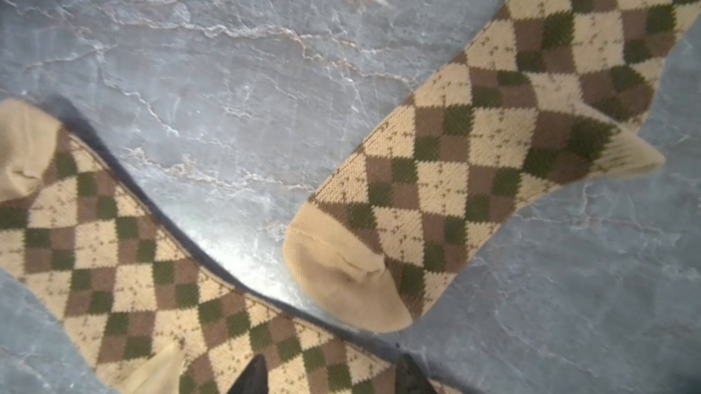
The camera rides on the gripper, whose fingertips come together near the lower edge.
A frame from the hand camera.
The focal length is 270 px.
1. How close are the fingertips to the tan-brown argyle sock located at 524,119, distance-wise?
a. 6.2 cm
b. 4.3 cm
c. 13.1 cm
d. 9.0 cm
c
